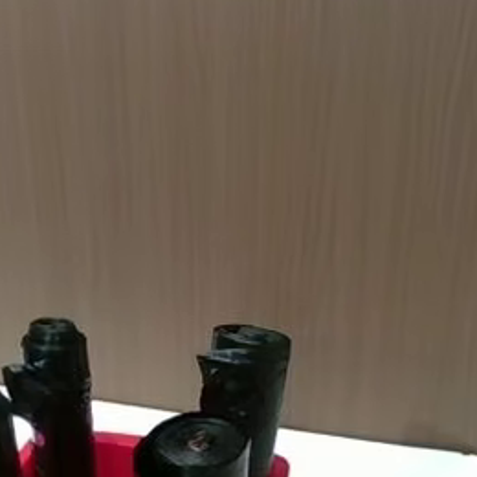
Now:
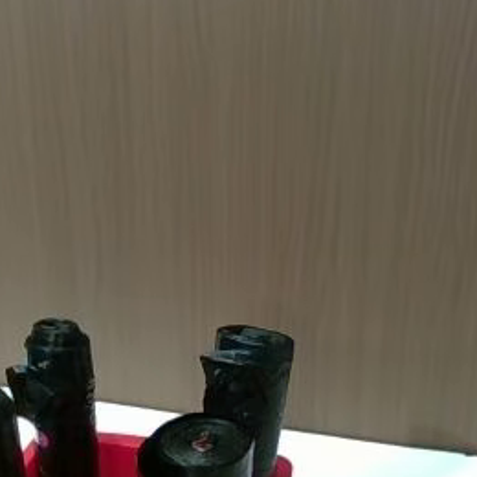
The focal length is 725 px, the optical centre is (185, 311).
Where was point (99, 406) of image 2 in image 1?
[96, 405]
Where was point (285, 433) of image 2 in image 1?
[281, 432]
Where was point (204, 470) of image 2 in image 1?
[200, 470]
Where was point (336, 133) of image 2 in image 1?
[333, 131]
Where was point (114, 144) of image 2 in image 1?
[111, 142]
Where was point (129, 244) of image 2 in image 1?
[126, 243]
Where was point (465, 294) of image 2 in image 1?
[462, 293]
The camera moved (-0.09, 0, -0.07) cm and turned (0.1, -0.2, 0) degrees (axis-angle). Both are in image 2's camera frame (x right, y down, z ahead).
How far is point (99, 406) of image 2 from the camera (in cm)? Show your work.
Match in image 1: (96, 405)
Lens distortion: small
With the camera's turn undone = (96, 405) rotated by (-0.1, 0.2, 0) degrees = (99, 406)
Disparity in x = 99 - 99 = 0 px, too small to triangulate
Depth ≈ 68.5 cm
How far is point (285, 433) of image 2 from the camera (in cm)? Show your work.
Match in image 1: (281, 432)
Lens distortion: small
With the camera's turn undone = (281, 432) rotated by (-0.1, 0.2, 0) degrees = (284, 433)
Disparity in x = 284 - 285 = -1 px, too small to triangulate
Depth ≈ 63.5 cm
